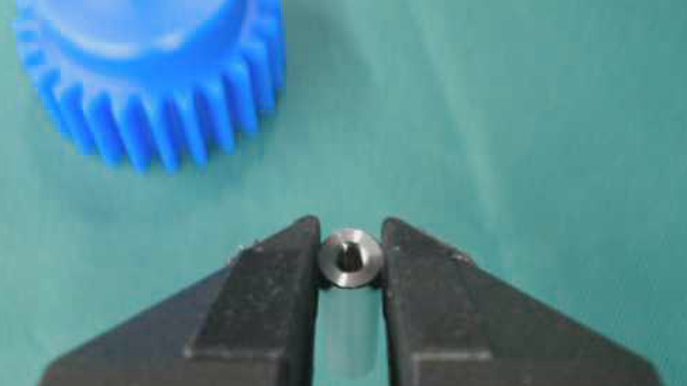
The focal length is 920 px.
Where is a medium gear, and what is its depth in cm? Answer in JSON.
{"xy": [148, 24], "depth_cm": 25.0}
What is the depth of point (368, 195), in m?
0.28
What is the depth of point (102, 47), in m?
0.25
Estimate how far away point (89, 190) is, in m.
0.28
